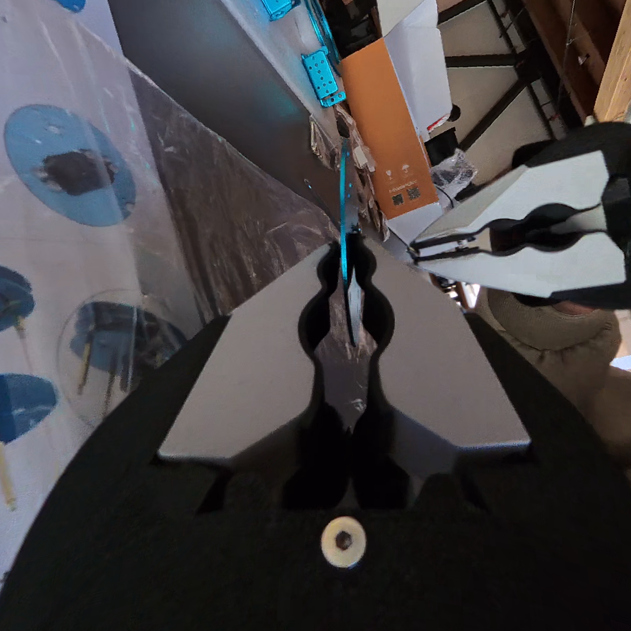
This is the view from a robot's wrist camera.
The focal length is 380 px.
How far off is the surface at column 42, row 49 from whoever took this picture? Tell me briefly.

12.4 cm or so.

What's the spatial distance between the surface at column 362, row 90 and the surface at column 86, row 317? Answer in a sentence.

It comes to 58.1 cm.

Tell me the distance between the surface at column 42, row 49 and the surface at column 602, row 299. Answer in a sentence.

They're about 24.1 cm apart.

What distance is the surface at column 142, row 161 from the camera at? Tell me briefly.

Approximately 15.1 cm.

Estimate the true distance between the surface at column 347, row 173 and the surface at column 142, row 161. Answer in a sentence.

It's about 27.6 cm.

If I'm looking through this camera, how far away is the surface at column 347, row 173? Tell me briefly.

Looks like 39.0 cm.

